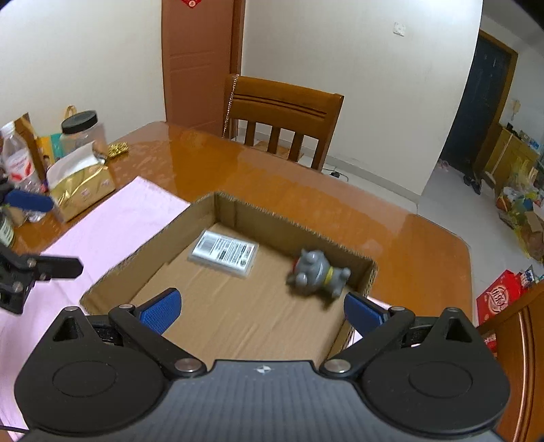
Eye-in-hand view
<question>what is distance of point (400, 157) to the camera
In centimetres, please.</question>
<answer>174.8 centimetres</answer>
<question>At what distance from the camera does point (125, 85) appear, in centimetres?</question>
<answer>107.1 centimetres</answer>
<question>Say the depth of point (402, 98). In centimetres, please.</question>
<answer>144.0 centimetres</answer>
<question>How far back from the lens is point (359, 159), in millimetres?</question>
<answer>1957 millimetres</answer>
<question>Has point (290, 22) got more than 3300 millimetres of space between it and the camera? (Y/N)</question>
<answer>N</answer>
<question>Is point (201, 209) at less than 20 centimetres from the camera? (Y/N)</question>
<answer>N</answer>
